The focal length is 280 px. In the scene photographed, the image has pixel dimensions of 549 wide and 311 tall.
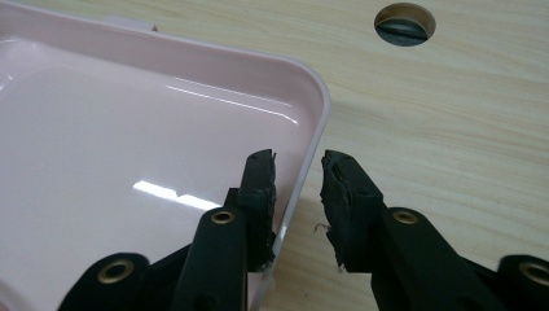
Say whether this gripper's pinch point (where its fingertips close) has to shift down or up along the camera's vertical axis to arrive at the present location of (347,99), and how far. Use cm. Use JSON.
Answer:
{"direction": "up", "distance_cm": 5.1}

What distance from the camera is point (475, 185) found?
0.185m

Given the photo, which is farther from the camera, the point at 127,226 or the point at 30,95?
the point at 30,95

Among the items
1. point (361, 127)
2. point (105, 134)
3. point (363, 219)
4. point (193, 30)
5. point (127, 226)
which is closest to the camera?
point (363, 219)

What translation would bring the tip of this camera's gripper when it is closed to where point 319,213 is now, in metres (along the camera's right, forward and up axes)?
(0.022, 0.079, -0.033)

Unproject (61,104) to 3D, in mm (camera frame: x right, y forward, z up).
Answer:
(-153, 201, 37)

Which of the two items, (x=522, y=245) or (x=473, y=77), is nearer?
(x=522, y=245)

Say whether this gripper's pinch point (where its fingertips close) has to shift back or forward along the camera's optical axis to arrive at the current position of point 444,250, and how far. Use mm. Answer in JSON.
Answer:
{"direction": "back", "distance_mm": 54}

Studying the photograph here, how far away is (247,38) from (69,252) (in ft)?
0.697

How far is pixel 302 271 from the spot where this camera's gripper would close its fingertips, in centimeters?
9.6

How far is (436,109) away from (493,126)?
0.039 m

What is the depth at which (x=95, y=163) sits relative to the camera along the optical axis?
0.183 m

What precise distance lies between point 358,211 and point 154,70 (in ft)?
0.572

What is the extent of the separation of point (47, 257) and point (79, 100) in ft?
0.347

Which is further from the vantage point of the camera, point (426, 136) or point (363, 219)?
point (426, 136)

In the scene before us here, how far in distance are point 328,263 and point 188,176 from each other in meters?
0.104

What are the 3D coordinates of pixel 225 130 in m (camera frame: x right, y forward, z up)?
(-0.031, 0.179, 0.016)

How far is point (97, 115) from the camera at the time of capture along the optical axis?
0.195 m

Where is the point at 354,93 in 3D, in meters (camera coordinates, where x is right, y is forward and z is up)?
(0.063, 0.223, 0.048)

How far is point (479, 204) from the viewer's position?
0.181 m

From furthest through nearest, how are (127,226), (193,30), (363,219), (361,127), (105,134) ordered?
(193,30)
(361,127)
(105,134)
(127,226)
(363,219)

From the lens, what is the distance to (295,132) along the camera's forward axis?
0.564 feet

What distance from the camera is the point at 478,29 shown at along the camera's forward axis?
230 mm

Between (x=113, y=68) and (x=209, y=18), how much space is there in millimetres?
113

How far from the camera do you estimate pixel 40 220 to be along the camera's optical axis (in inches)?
6.83

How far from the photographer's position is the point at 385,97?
21.8cm

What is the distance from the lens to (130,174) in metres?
0.178
